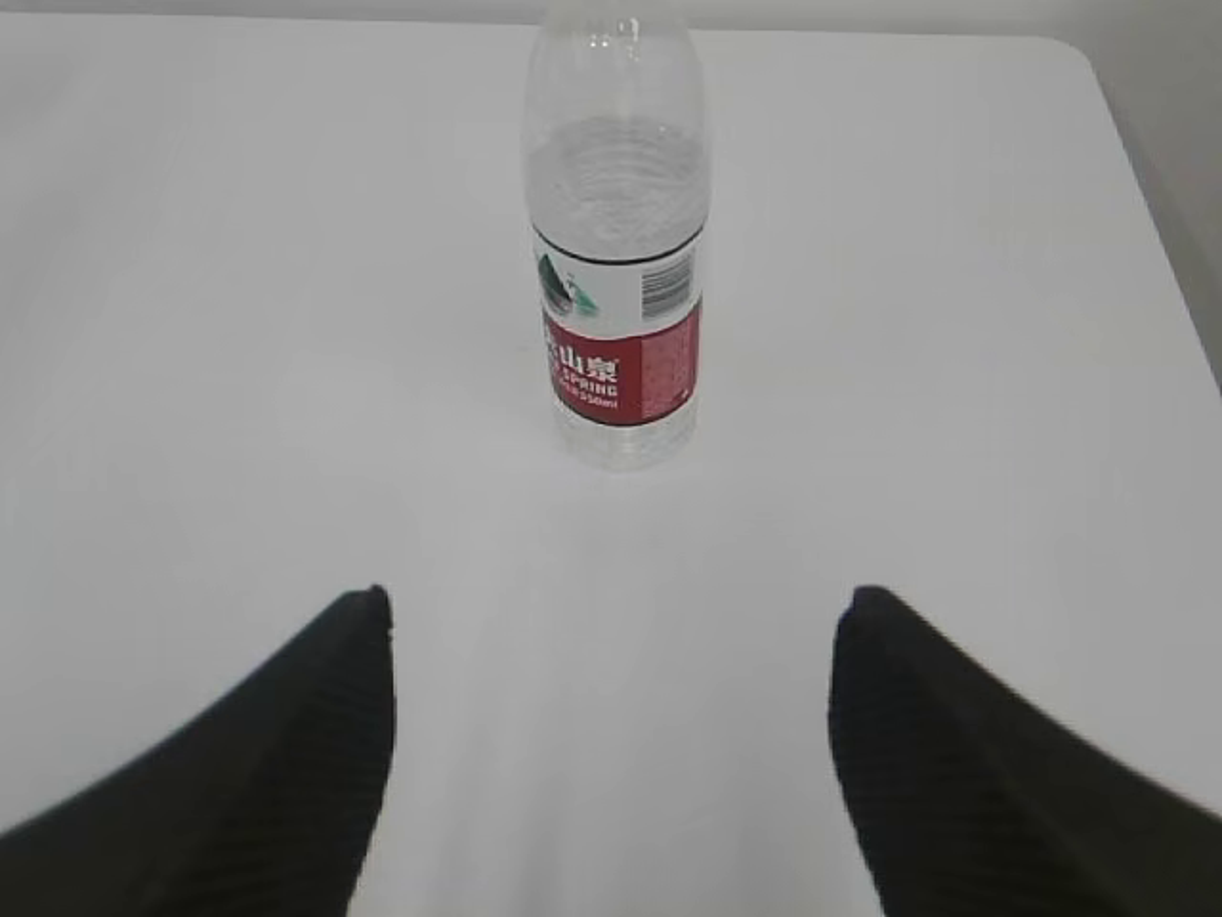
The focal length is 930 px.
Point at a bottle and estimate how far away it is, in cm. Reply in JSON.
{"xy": [613, 128], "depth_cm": 28.2}
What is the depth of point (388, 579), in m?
0.377
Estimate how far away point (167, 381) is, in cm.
44.6
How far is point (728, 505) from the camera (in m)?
0.393
